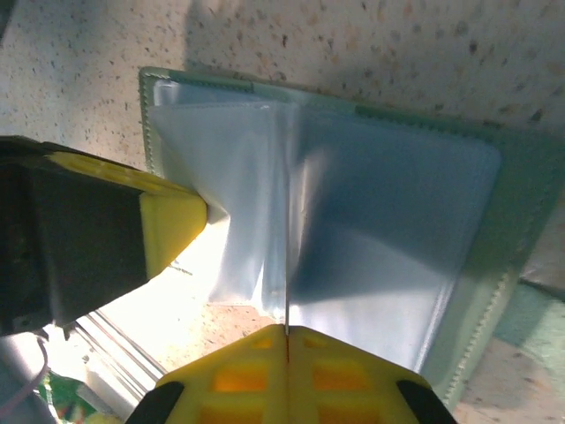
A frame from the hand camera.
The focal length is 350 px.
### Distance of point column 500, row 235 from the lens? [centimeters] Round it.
10

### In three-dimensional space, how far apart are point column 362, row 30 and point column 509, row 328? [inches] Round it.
4

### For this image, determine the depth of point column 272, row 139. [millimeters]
130

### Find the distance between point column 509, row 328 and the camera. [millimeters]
106

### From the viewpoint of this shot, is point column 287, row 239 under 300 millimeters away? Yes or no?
Yes.

